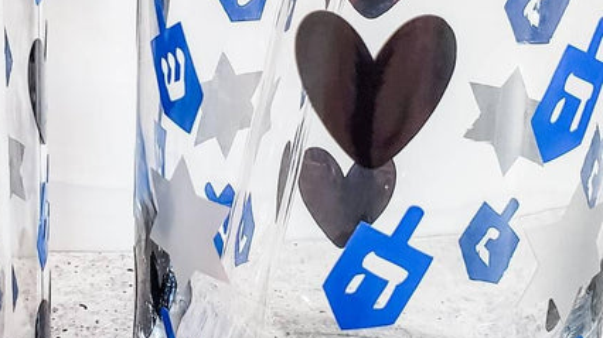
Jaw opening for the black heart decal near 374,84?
about 0.021 m

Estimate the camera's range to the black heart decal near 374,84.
about 0.268 m

